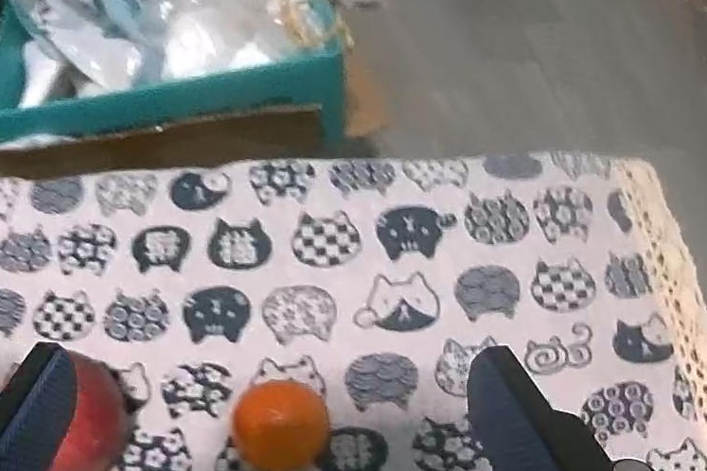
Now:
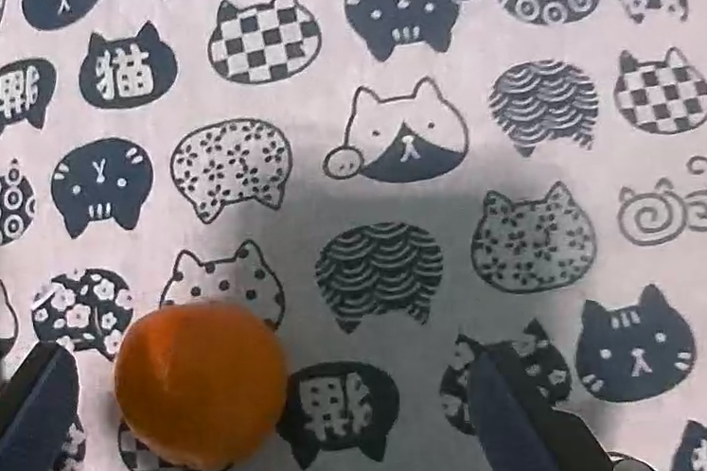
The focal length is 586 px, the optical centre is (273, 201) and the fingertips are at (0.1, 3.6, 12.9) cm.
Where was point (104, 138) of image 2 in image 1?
[221, 286]
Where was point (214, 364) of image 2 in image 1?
[289, 417]
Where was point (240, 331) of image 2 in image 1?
[307, 398]
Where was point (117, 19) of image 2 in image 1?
[235, 212]
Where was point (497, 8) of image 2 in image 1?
[465, 233]
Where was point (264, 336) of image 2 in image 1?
[320, 401]
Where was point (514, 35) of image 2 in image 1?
[473, 250]
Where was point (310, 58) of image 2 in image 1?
[353, 255]
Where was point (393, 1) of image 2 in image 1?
[404, 226]
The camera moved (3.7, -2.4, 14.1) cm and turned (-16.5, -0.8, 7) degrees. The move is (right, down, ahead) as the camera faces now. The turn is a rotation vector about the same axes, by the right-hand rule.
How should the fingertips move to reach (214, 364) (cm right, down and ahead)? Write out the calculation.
Match in image 1: (289, 417)
Lens distortion: too large to triangulate
Depth ≈ 14.4 cm
Right of the camera = (x − centre x) × depth / focal length = (214 − 273) × 14.4 / 586 = -1.4 cm
Down from the camera = (y − centre y) × depth / focal length = (364 − 201) × 14.4 / 586 = 4.0 cm
From the fingertips = (right, down, depth) − fingertips = (-1.4, 4.0, 14.4) − (0.1, 3.6, 12.9) = (-1.5, 0.4, 1.5) cm
Between the fingers? maybe
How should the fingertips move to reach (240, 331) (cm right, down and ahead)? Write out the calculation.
Match in image 1: (307, 398)
Lens distortion: small
Without the rotation = (307, 398) rotated by (16.5, 0.8, -7) degrees = (326, 217)
Parallax in y = 217 − 331 = -114 px
Pixels from centre = 217 − 201 = 16 px
Depth = (focal length × move down − pixels from centre × move ahead) / parallax = (586 × (-2.4) − 16 × 14.1) / (-114) = (-1406.4 − 225.6) / (-114) = -1632 / (-114) = 14.3 cm
Right of the camera = (x − centre x) × depth / focal length = (240 − 273) × 14.3 / 586 = -0.8 cm
Down from the camera = (y − centre y) × depth / focal length = (331 − 201) × 14.3 / 586 = 3.2 cm
From the fingertips = (right, down, depth) − fingertips = (-0.8, 3.2, 14.3) − (0.1, 3.6, 12.9) = (-0.9, -0.4, 1.4) cm
Between the fingers? no
